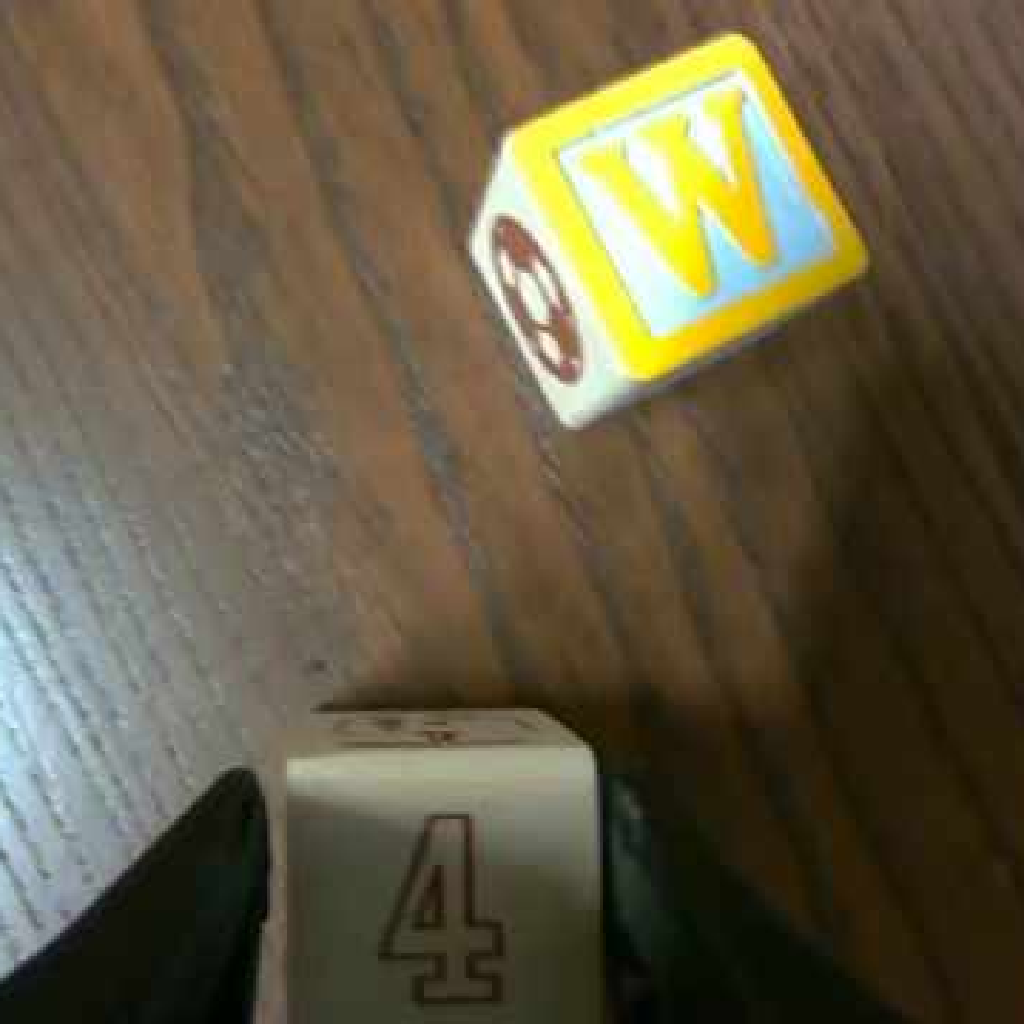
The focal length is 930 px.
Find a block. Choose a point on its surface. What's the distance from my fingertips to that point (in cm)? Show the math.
Where the fingertips would meet: pixel (412, 847), depth ≈ 9.5 cm
Block: pixel (667, 237), depth ≈ 9.4 cm
Ahead = object depth − fingertip depth = 9.4 − 9.5 = -0.1 cm
Right of the fingertips ≈ 2.6 cm
Down from the fingertips ≈ -6.2 cm
Total distance = √(ahead² + right² + down²) = √((-0.1)² + 2.6² + (-6.2)²) = 6.7 cm
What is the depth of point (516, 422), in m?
0.12
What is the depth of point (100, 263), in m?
0.12
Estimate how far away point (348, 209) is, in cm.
12.4
